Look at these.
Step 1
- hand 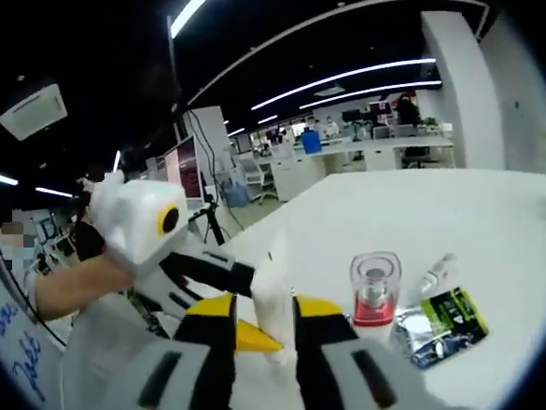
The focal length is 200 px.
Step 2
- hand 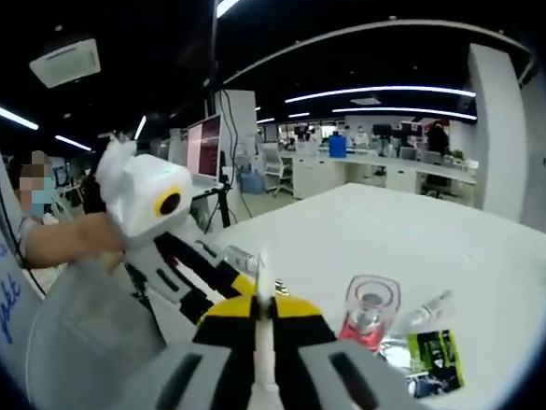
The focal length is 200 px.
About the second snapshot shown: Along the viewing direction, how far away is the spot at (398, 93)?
380.6 cm, roughly.

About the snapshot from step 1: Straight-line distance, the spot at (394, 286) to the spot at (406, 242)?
I get 32.9 cm.

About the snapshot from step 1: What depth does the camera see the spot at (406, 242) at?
Somewhere near 36.1 cm.

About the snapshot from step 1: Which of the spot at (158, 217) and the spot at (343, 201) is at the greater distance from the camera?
Looks like the spot at (343, 201).

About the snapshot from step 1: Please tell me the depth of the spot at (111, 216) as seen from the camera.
Roughly 11.0 cm.

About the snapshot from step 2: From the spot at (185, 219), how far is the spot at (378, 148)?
About 500.6 cm.

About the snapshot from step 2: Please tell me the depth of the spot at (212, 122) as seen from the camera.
Approximately 61.5 cm.

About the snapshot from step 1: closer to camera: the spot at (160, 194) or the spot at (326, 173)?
The spot at (160, 194) is closer.

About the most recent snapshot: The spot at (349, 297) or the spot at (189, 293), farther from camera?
The spot at (189, 293) is the farther one.

